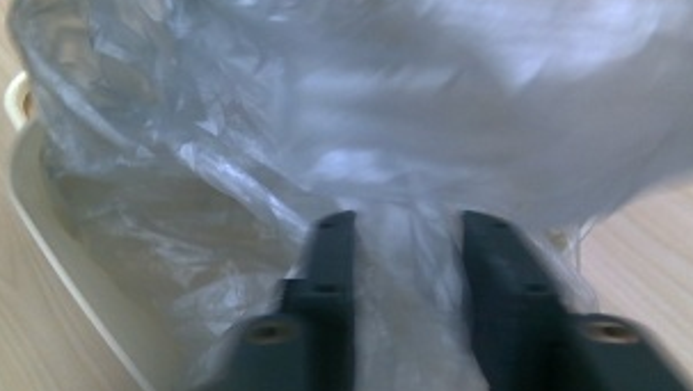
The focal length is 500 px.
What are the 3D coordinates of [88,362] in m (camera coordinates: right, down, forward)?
(-0.144, 0.093, 0.277)

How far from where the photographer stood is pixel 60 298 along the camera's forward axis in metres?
0.296

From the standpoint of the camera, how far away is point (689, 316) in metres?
0.261

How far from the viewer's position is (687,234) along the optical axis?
0.282 meters

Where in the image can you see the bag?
(431, 65)

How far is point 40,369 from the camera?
27.8cm

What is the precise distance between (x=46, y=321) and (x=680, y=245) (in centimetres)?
37.1

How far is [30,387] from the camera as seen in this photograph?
0.898 feet

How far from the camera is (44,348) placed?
283 millimetres

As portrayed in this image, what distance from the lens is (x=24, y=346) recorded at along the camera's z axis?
0.933 ft

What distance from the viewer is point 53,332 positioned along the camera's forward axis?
28.7 centimetres

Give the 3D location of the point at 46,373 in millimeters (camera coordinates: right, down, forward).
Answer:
(-166, 99, 276)

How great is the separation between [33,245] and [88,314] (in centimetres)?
6.3
